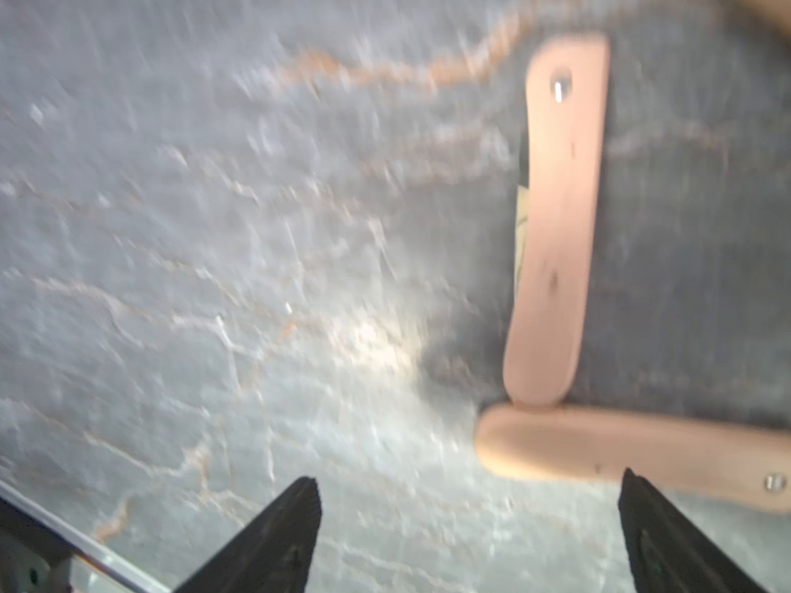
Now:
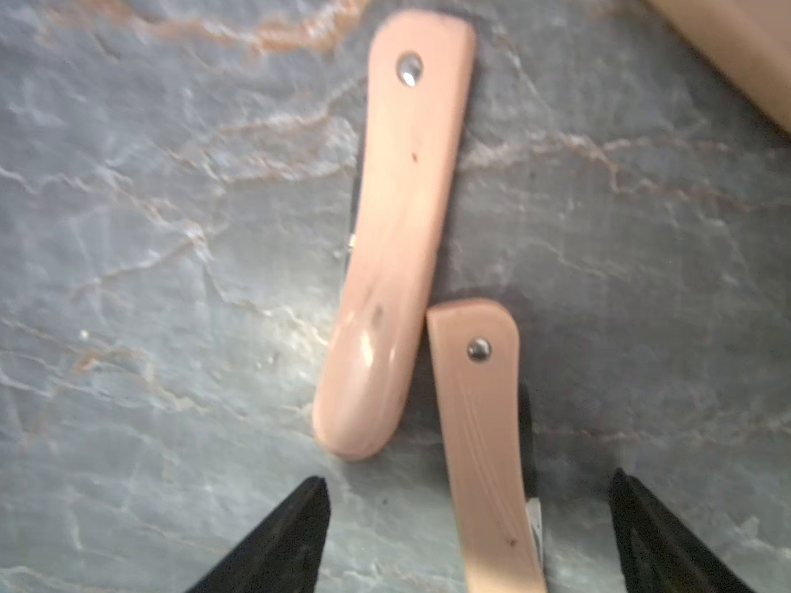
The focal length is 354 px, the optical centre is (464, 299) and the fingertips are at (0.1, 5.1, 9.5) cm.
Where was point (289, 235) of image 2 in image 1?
[449, 225]
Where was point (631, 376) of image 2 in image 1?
[744, 330]
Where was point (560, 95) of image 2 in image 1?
[677, 96]
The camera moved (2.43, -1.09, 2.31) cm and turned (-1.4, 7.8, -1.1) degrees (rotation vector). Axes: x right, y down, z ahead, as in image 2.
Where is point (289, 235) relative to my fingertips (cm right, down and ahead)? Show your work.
In image 1: (449, 225)
Lens distortion: small
Corrected for the turn = (449, 225) rotated by (1.4, -7.8, 1.1) degrees = (401, 214)
Shift in x = 401 − 289 = 112 px
Pixels from centre = 401 − 464 = -63 px
Depth = (focal length × move right − pixels from centre × move ahead) / shift = (354 × 2.43 − (-63) × 2.31) / 112 = (860.22 − (-145.53)) / 112 = 1005.75 / 112 = 9.0 cm
Right of the camera = (x − centre x) × depth / focal length = (289 − 464) × 9.0 / 354 = -4.4 cm
Down from the camera = (y − centre y) × depth / focal length = (235 − 299) × 9.0 / 354 = -1.6 cm
Offset = (right, down, depth) − fingertips = (-4.4, -1.6, 9.0) − (0.1, 5.1, 9.5) = (-4.5, -6.7, -0.5) cm
Between the fingers? no
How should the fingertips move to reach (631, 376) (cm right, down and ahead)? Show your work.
In image 1: (744, 330)
Lens distortion: small
Corrected for the turn = (744, 330) rotated by (1.4, -7.8, 1.1) degrees = (672, 323)
Shift in y = 323 − 376 = -53 px
Pixels from centre = 323 − 299 = 24 px
Depth = (focal length × move down − pixels from centre × move ahead) / shift = (354 × (-1.09) − 24 × 2.31) / (-53) = (-385.86 − 55.44) / (-53) = -441.3 / (-53) = 8.3 cm
Right of the camera = (x − centre x) × depth / focal length = (631 − 464) × 8.3 / 354 = 3.9 cm
Down from the camera = (y − centre y) × depth / focal length = (376 − 299) × 8.3 / 354 = 1.8 cm
Offset = (right, down, depth) − fingertips = (3.9, 1.8, 8.3) − (0.1, 5.1, 9.5) = (3.8, -3.3, -1.2) cm
Between the fingers? no
